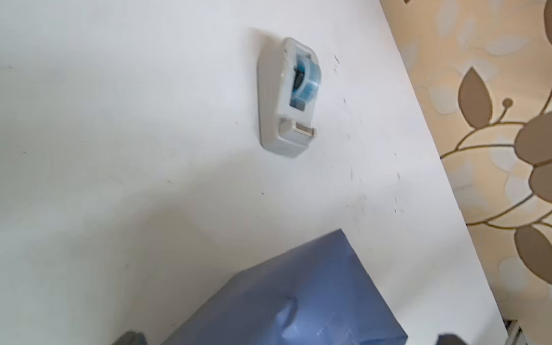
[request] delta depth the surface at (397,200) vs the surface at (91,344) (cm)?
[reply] 27.2 centimetres
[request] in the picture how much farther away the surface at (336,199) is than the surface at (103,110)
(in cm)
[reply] 13.9 centimetres
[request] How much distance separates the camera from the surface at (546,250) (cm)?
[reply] 58.9 centimetres
